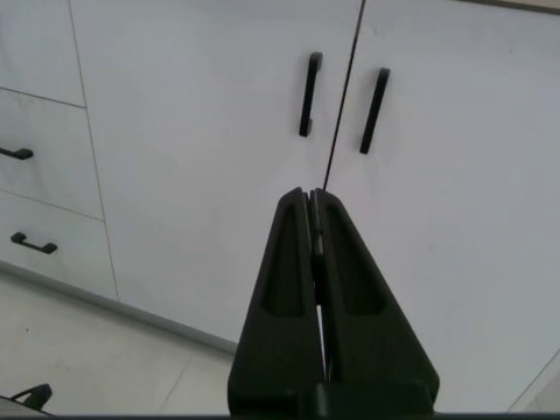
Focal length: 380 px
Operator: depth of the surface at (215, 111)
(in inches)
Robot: 20.7 in
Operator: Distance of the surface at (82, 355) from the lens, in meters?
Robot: 0.803 m
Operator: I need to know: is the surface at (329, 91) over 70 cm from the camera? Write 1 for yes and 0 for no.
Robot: 0
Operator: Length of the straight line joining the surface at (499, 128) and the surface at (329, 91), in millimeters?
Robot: 198 mm
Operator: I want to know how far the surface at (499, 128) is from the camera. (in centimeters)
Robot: 42.9 cm
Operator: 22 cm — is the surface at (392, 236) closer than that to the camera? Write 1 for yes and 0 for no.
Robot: 0
